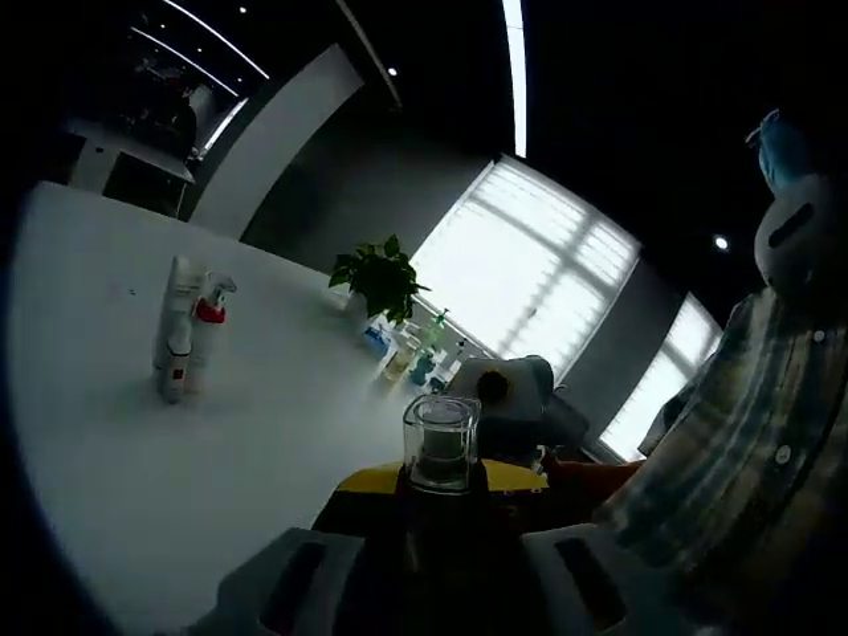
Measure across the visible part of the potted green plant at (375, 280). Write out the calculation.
Actual size ≈ 34.7 cm
Opposite edges: (356, 250), (401, 321)
Apparent size = √((401 − 356)² + (321 − 250)²) = 84 px
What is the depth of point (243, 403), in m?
0.341
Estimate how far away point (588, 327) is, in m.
2.228
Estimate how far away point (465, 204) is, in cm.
248.8
